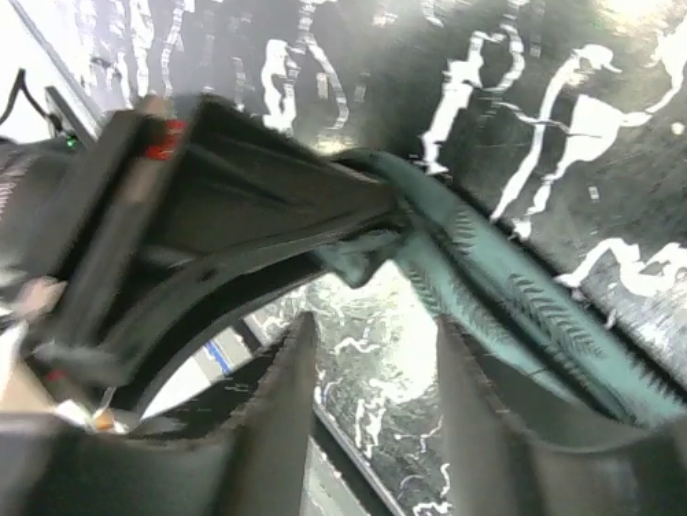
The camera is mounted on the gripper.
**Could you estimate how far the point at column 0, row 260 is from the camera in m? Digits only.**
0.166

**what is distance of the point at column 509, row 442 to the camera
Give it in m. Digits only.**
0.063

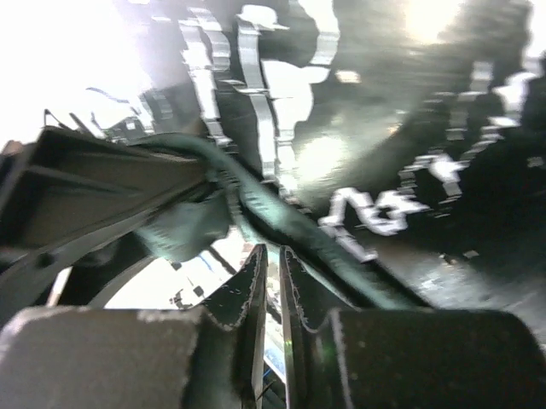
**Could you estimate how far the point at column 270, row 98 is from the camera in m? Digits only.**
0.096

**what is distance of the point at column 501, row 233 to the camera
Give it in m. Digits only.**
0.066

